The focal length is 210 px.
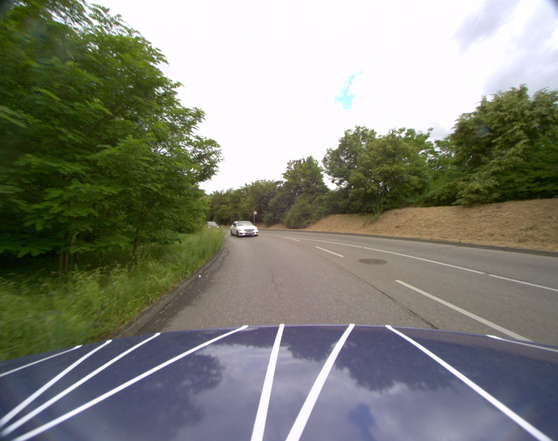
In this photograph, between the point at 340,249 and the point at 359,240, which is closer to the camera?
the point at 340,249

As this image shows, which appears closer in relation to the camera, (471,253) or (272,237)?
(471,253)

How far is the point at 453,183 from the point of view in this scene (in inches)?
546

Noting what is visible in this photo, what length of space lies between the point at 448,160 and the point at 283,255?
61.1ft

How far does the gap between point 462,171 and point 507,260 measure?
10.8m

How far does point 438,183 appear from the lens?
60.3ft

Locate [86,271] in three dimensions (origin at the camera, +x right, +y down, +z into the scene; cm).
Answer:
(-541, 143, 594)

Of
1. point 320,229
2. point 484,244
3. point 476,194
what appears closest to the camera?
point 484,244

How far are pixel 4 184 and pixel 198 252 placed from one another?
4228mm

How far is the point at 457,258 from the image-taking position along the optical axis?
7.01 metres

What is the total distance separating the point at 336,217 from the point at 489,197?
12.2m

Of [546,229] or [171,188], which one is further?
[546,229]

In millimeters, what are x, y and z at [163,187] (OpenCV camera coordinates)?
(-3194, -903, 5823)

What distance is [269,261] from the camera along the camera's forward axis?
801cm

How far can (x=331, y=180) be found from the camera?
23281mm

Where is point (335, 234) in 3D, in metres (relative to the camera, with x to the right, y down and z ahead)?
(4.63, 1.15, 16.65)

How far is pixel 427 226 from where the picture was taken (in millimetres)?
12394

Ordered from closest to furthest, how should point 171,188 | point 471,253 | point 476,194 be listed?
point 171,188, point 471,253, point 476,194

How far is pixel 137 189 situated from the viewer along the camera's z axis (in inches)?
171

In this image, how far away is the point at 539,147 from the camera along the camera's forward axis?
38.7 feet

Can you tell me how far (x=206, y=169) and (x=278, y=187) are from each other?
1335 inches

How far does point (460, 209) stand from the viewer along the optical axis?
12.3m

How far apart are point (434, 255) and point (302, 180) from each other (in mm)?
22335
